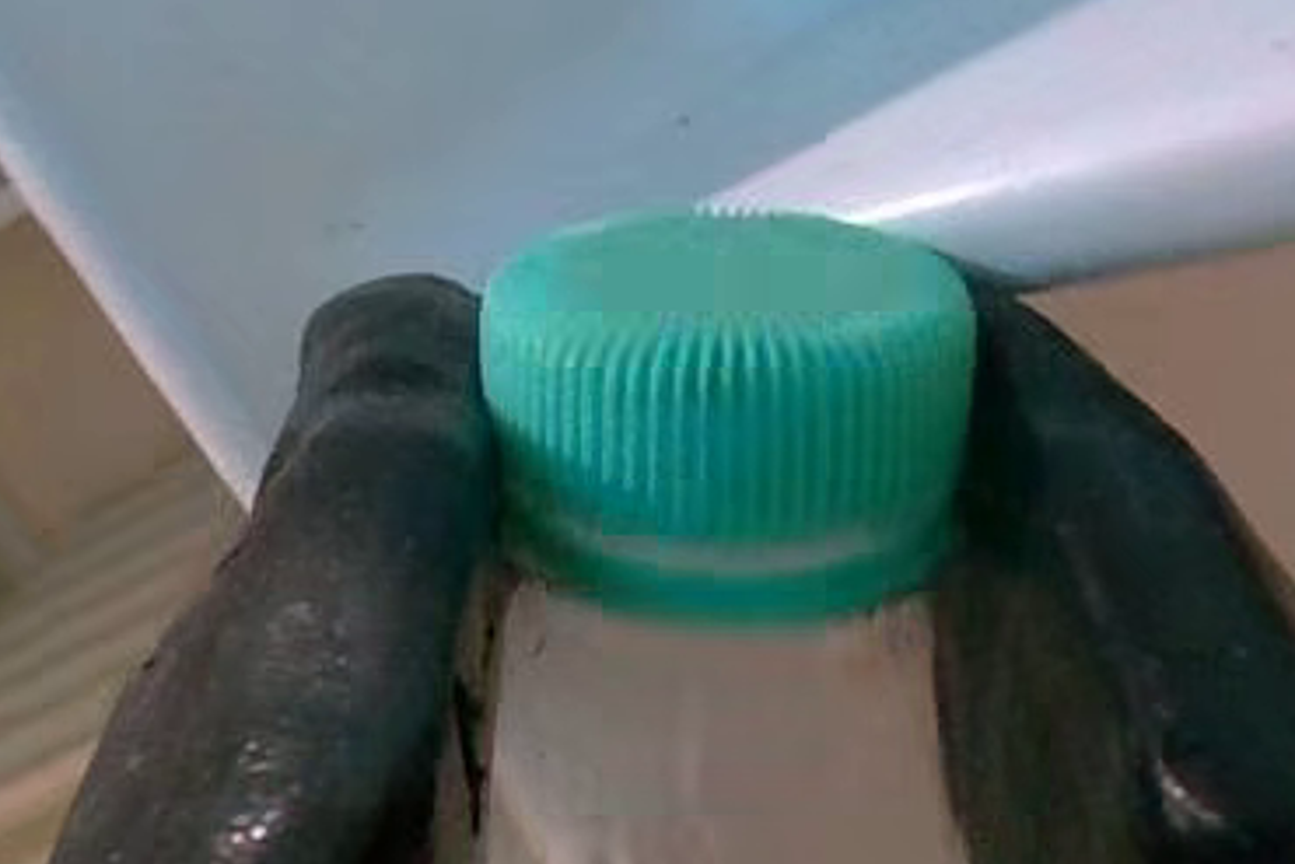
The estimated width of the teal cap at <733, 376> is 3 centimeters.
